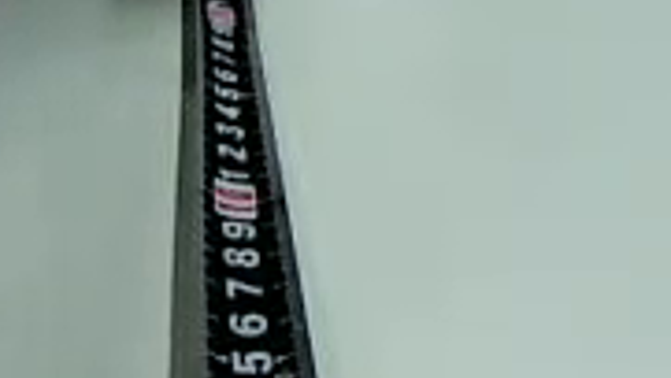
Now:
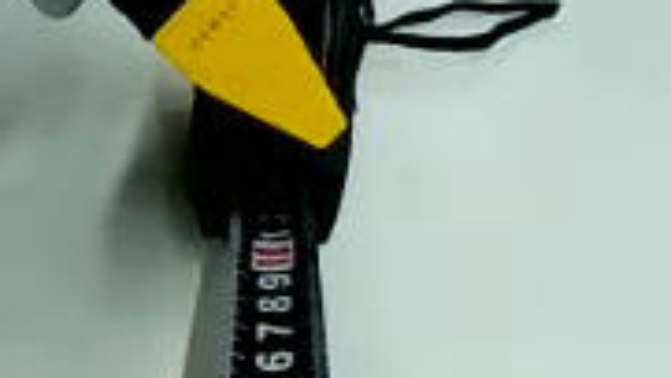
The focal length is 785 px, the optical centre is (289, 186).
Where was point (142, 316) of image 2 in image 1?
[135, 27]
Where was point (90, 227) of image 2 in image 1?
out of view
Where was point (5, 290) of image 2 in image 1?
[28, 33]
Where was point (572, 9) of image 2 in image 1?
out of view
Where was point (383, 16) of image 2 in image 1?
out of view
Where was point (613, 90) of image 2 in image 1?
out of view
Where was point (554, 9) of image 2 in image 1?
out of view
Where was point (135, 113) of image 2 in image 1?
out of view
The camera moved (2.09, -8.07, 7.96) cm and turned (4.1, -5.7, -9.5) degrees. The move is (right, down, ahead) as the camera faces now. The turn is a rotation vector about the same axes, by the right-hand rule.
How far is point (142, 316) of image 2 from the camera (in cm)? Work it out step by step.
Match in image 1: (135, 27)
Lens distortion: small
With the camera's turn undone = (135, 27) rotated by (-4.1, 5.7, 9.5) degrees = (239, 70)
Shift in y = 70 - 316 = -246 px
Pixels from centre = 70 - 186 = -116 px
Depth = (focal length * move down - pixels from centre * move ahead) / shift = (785 * (-8.07) - (-116) * 7.96) / (-246) = (-6334.95 - (-923.36)) / (-246) = -5411.59 / (-246) = 22.0 cm
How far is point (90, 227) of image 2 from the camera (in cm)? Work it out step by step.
Match in image 1: out of view, so can't triangulate
Depth by eye ~ 23.9 cm
